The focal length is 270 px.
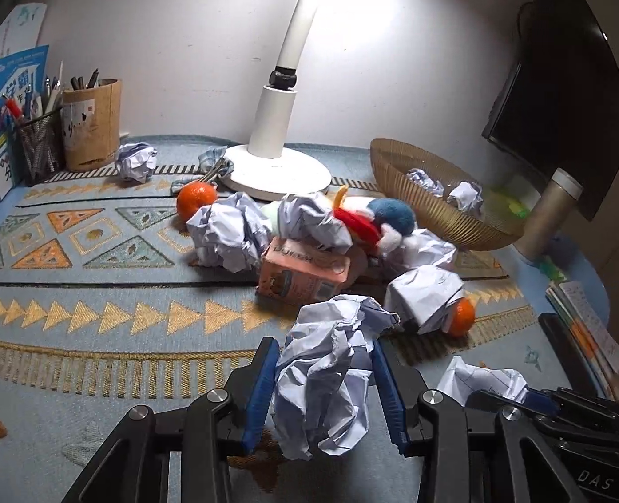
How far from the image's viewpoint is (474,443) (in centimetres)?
5.3

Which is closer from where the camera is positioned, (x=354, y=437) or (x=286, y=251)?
(x=354, y=437)

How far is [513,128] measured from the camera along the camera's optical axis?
0.37 meters

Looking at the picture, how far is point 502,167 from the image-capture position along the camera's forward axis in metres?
0.57

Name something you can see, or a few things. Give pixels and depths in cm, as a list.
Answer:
- pink carton [304,278]: 18.0 cm

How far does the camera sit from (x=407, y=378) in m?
0.08

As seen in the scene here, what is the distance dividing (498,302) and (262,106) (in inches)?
15.58

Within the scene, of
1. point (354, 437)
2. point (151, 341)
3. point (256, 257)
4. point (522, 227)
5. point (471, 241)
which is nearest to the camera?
point (354, 437)

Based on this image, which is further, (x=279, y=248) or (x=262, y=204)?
(x=262, y=204)

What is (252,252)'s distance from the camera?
193 mm

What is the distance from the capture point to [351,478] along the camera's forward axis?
11.2 cm

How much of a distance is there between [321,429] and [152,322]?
0.14 metres

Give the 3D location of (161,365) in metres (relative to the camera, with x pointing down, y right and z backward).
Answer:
(0.067, -0.092, -0.138)

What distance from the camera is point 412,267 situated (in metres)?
0.21

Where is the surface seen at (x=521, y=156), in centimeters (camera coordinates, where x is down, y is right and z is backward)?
(-20.9, 43.0, -40.9)

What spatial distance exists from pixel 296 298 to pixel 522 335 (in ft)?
0.91

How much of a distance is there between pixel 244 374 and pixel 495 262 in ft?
1.38

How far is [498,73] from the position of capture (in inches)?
15.20
